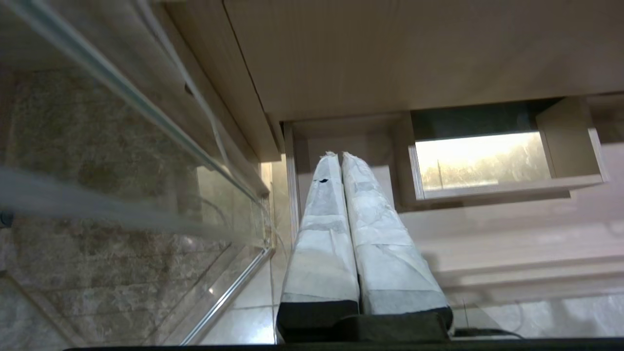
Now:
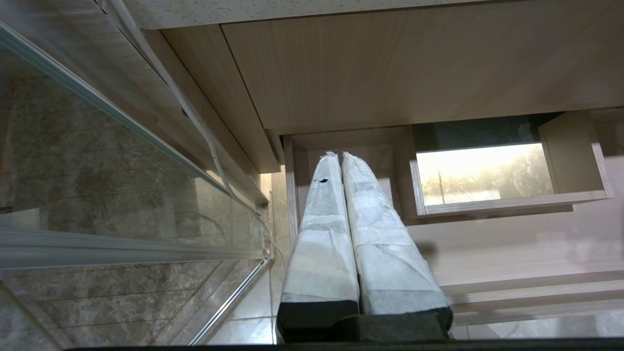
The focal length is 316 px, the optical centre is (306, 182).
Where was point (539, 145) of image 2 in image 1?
[537, 134]
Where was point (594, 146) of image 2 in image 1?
[591, 131]
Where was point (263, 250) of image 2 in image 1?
[264, 240]
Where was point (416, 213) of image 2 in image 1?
[414, 198]
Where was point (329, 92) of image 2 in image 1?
[328, 74]
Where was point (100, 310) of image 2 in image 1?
[103, 299]
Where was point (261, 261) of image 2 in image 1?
[262, 250]
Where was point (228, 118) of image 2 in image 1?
[229, 101]
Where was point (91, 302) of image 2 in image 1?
[94, 291]
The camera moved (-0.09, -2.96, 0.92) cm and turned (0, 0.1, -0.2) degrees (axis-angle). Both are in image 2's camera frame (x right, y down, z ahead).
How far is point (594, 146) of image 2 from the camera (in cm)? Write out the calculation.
Same point in image 1: (591, 131)
Lens distortion: too large to triangulate
Depth by eye ≈ 65.6 cm
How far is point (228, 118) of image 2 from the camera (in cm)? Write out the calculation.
Same point in image 1: (229, 101)
Lens distortion: small
Without the rotation = (229, 101) rotated by (0, -0.1, 0.2) degrees = (229, 101)
Disparity in y = 101 - 118 = -17 px
Pixels from centre = 101 - 182 = -81 px
Depth = (focal length × move down - pixels from centre × move ahead) / disparity = (316 × (-2.96) - (-81) × 0.92) / (-17) = (-935.36 - (-74.52)) / (-17) = -860.84 / (-17) = 50.6 cm
